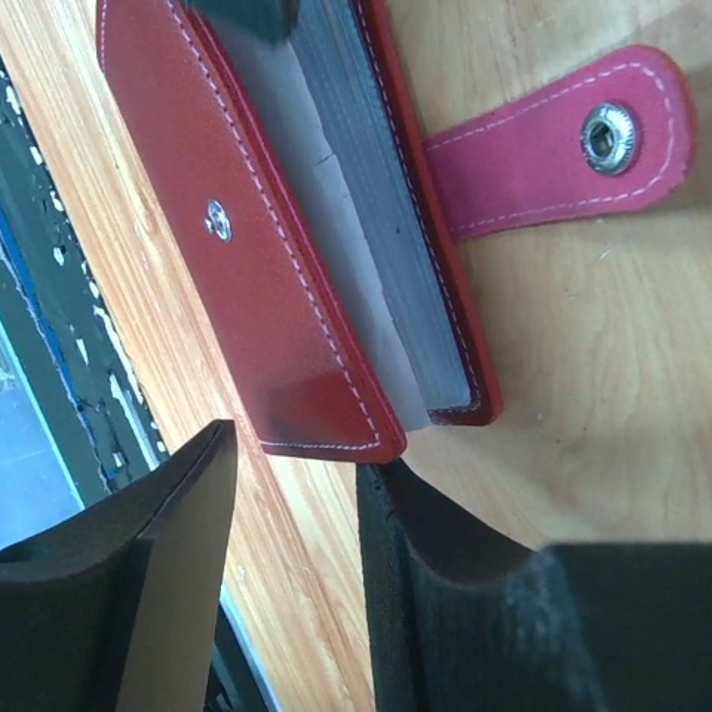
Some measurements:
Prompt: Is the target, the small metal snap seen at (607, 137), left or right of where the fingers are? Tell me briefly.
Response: That's right.

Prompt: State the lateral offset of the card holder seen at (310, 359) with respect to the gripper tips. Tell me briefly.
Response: About 0.5 cm right, I think.

